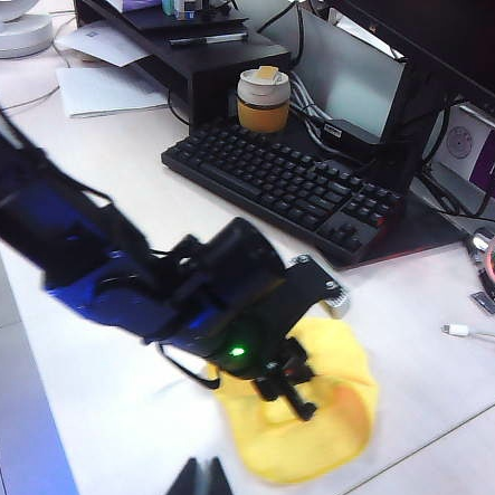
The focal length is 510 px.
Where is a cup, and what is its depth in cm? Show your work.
Location: (264, 86)
Edge pixels: (263, 66), (263, 132)
Size in the image = 132 - 66 = 66 px
Physical size ≈ 10.2 cm
Depth = focal length * physical size / size in the image = 510 * 10.2 / 66 = 78.8 cm
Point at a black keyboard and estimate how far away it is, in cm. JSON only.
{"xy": [326, 206], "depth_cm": 69.5}
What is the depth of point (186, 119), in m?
0.94
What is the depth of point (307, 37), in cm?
93.9
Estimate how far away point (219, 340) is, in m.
0.41
